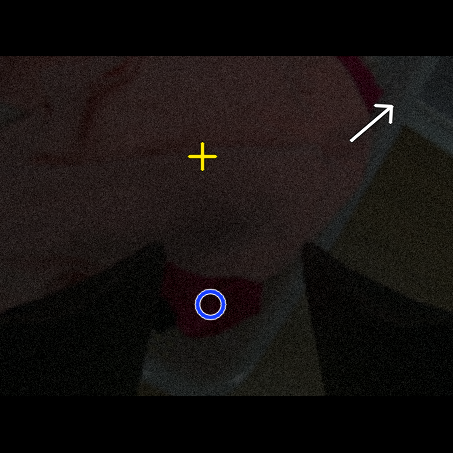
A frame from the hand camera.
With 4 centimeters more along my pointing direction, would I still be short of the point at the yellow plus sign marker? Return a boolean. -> True
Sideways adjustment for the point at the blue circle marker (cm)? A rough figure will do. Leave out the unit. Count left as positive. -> +2
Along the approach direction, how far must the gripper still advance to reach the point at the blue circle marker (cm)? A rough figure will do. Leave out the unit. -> 2
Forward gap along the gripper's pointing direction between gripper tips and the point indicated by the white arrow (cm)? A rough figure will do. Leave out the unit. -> 14
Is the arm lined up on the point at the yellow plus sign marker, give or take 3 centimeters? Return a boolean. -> True
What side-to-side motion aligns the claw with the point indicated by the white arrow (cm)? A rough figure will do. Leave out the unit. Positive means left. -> -12
